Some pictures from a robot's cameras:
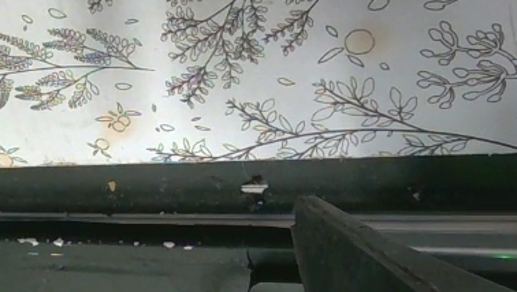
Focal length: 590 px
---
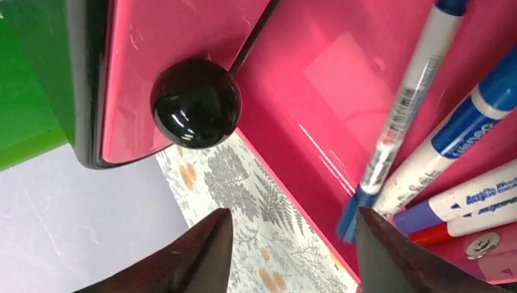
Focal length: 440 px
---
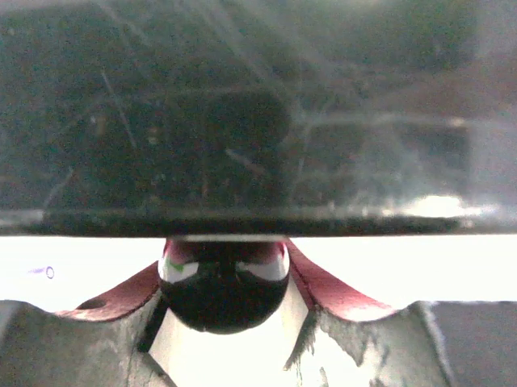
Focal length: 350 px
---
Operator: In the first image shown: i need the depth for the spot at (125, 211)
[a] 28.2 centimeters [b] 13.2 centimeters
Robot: [a]
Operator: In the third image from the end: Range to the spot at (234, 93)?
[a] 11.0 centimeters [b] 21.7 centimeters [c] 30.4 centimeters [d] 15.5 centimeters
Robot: [b]
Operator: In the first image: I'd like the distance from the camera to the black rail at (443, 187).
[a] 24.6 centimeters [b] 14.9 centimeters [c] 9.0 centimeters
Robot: [a]
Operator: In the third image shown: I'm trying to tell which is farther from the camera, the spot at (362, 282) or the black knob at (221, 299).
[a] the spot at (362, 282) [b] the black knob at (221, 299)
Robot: [a]
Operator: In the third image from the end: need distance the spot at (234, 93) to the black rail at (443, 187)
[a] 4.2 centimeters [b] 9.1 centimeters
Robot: [b]
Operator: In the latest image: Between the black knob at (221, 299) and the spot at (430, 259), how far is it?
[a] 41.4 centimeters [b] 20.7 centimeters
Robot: [b]
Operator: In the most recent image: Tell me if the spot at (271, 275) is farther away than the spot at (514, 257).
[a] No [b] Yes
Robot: [a]
